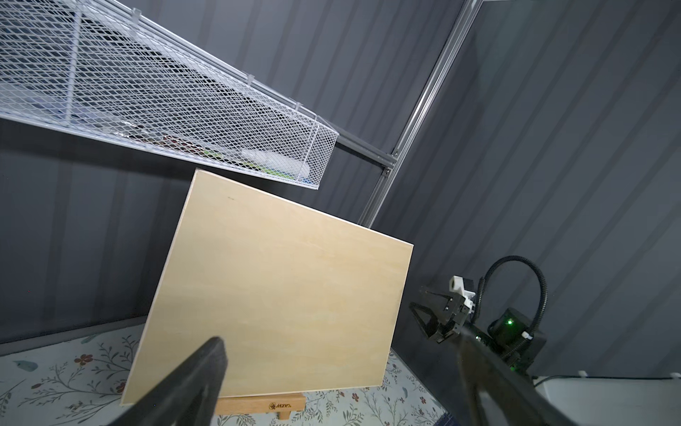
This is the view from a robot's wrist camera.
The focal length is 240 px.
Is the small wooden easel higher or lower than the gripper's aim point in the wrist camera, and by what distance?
Nudge it 35.1 cm down.
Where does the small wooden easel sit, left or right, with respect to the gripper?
Hmm, left.
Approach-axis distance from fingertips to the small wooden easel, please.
It's 15.6 cm.
